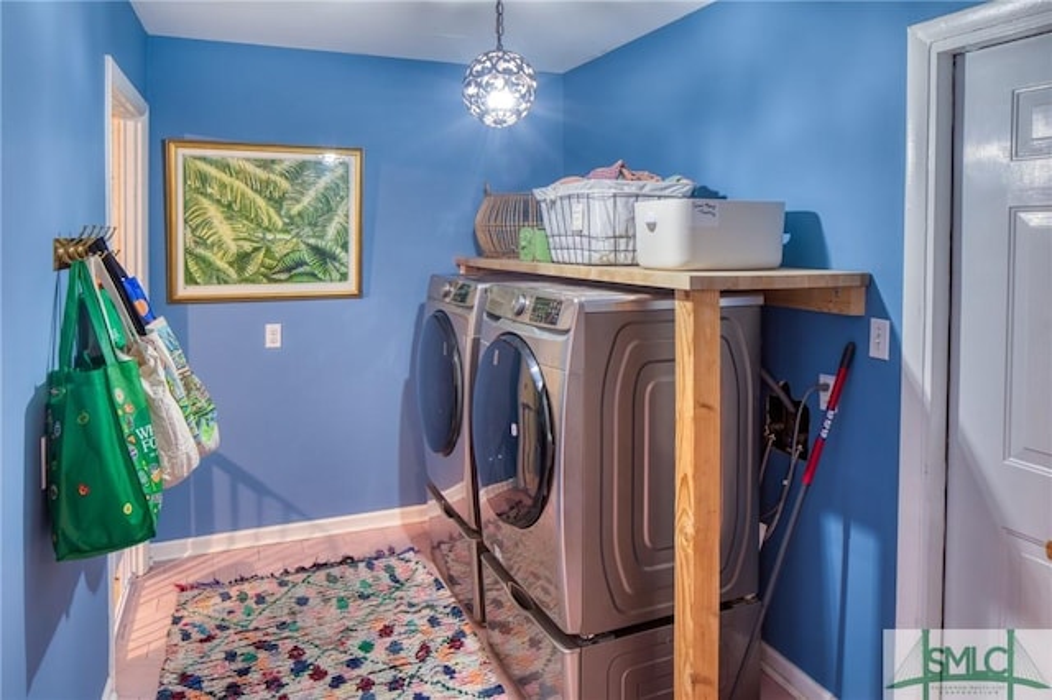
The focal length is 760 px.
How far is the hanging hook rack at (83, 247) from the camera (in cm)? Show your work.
Opposite edges: (52, 256), (115, 231)
True size ≈ 16.1 cm
Apparent size = √((115 - 52)² + (256 - 231)²) = 68 px
Depth = focal length × true size / apparent size = 760 × 16.1 / 68 = 179.9 cm
